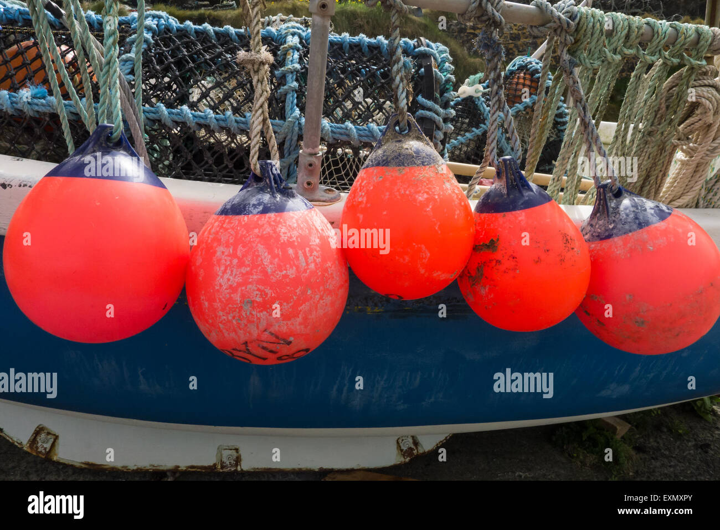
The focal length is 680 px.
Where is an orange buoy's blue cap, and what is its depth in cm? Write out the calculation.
Location: (264, 194)
Endpoints: (215, 211), (294, 190)
Apparent size = sqrt((294 - 215)**2 + (211 - 190)**2) = 82 px
True size ~ 18.0 cm
Depth = focal length * true size / apparent size = 680 * 18.0 / 82 = 149.3 cm
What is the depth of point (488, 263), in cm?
153.7
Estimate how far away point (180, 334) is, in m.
1.865
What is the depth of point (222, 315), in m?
1.412
